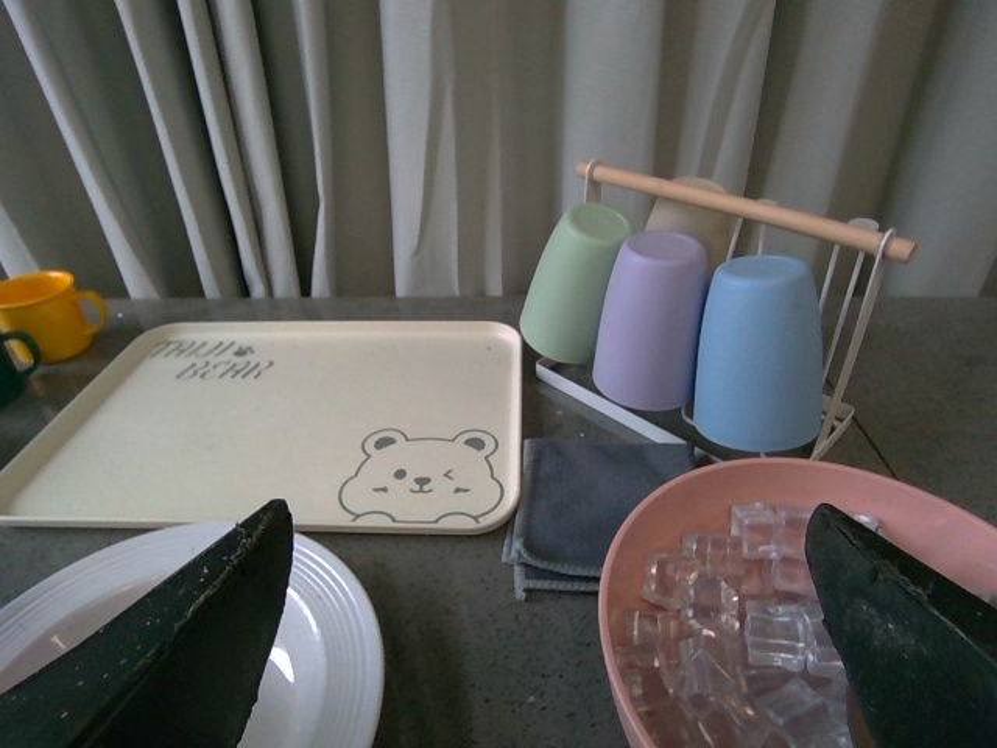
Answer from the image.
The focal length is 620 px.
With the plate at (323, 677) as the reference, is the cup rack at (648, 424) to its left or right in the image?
right
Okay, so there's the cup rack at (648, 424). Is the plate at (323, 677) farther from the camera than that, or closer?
closer
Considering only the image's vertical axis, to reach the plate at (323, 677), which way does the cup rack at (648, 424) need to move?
down
